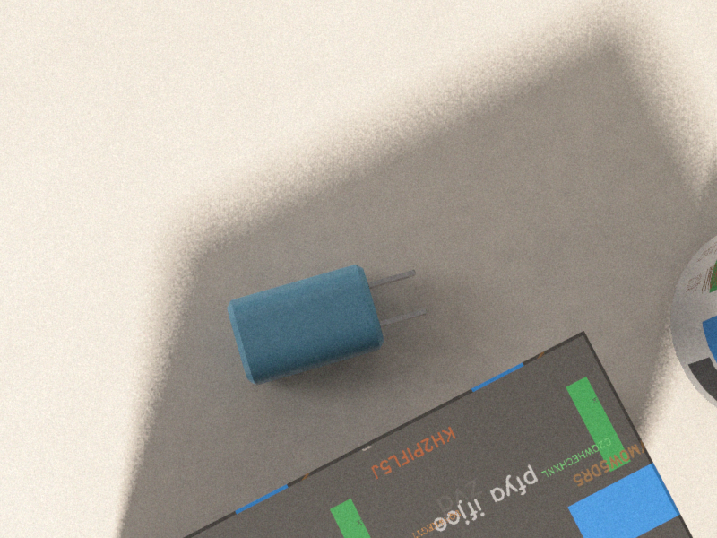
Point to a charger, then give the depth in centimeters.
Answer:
(309, 323), 61.2 centimeters

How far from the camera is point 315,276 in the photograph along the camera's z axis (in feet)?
2.03

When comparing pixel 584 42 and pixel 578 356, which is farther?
pixel 584 42

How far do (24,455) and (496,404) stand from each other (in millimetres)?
253

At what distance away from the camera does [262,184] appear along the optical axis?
0.64 meters

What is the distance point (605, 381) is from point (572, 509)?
0.092ft

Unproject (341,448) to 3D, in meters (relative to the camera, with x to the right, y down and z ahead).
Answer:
(-0.005, 0.057, 0.635)

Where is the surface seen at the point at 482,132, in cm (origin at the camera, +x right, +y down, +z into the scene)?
(4.0, -4.4, 64.6)

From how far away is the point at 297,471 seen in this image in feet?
2.08

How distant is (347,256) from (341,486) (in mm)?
225

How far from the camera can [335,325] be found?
0.61 metres

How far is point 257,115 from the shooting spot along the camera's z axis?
0.65m

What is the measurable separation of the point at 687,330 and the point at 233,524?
22.5 centimetres

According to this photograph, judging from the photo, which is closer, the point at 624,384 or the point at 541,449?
the point at 541,449

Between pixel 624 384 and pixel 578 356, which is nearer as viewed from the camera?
pixel 578 356

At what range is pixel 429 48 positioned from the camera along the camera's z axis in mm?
649

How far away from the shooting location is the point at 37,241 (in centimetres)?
64.2

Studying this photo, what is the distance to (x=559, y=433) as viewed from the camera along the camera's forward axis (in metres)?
0.42
